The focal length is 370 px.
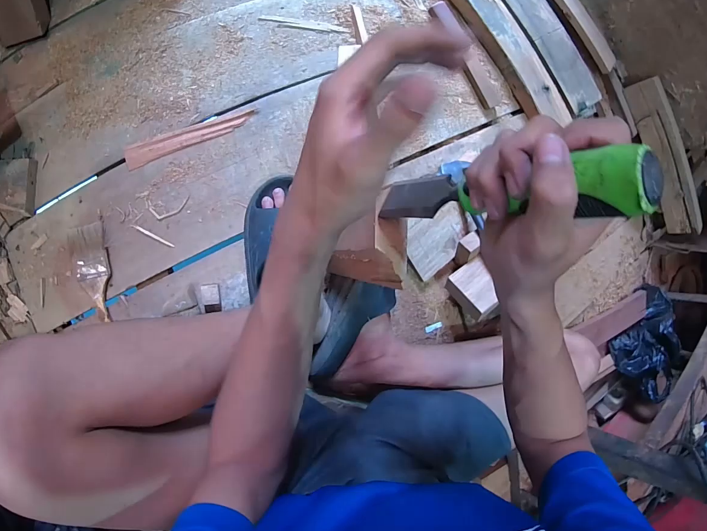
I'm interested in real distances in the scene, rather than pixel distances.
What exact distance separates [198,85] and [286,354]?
0.464 m

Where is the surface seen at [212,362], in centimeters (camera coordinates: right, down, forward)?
(-12.6, 8.9, 31.0)

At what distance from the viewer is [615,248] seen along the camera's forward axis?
731mm

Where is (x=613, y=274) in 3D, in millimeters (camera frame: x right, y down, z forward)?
(622, 39, 735)

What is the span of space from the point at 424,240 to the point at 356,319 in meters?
0.195

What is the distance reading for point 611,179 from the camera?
123 mm

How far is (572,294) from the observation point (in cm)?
67.9

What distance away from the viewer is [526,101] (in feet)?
2.128

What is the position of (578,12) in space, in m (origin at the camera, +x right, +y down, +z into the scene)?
(0.514, -0.547, 0.573)

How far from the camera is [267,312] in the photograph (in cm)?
23.4

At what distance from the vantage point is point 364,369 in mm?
537

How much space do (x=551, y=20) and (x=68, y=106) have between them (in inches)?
36.87

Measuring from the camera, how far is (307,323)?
25.2 centimetres

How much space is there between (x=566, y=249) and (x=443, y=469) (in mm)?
414

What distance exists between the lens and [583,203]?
140 millimetres

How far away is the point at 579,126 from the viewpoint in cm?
14.0
